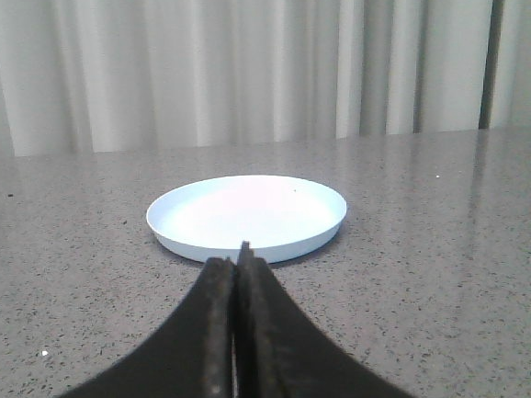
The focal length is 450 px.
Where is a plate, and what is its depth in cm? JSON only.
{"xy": [287, 216], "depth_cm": 44.4}
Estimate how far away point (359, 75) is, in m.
0.742
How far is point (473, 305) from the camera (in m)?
0.289
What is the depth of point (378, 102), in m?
0.771
